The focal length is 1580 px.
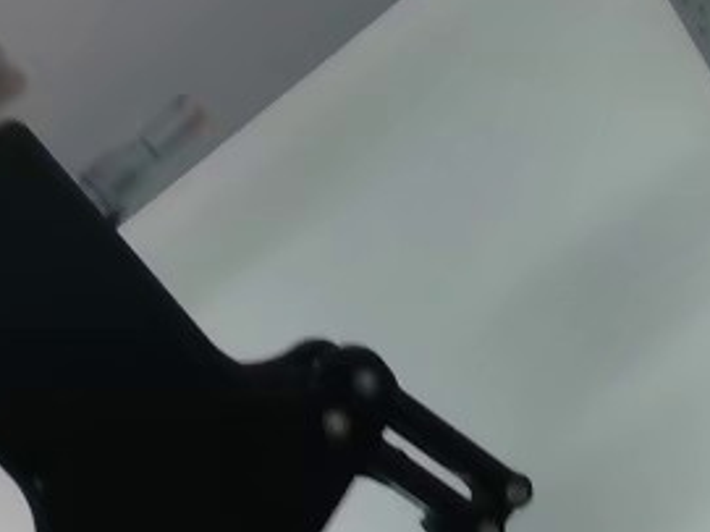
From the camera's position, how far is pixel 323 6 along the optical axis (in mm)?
844

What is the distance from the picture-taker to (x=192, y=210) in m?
0.710

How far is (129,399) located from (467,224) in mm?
315

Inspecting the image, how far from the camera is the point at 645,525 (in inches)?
16.16

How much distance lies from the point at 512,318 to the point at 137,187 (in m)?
0.390

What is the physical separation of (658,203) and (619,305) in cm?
4.5

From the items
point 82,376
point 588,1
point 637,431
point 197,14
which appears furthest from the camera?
point 197,14

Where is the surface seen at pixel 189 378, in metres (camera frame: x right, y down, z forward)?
(-0.028, 0.019, 0.269)

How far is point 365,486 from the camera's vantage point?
493mm

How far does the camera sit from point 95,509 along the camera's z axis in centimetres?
26.9

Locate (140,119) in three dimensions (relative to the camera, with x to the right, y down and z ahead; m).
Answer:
(-0.111, -0.076, 0.846)

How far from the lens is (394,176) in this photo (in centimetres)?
62.5

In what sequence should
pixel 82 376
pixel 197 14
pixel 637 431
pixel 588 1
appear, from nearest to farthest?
pixel 82 376, pixel 637 431, pixel 588 1, pixel 197 14

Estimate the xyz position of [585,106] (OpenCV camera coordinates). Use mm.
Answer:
(84, -59, 579)

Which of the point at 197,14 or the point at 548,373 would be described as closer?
the point at 548,373

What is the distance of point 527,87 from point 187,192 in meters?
0.186

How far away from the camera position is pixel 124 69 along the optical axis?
83.3 centimetres

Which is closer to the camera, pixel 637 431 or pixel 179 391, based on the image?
pixel 179 391

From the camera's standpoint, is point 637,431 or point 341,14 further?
point 341,14

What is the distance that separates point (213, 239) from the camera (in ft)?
2.222

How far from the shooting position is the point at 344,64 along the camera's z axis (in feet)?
2.389

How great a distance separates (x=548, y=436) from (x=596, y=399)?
0.018 metres

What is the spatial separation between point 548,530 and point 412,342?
119mm
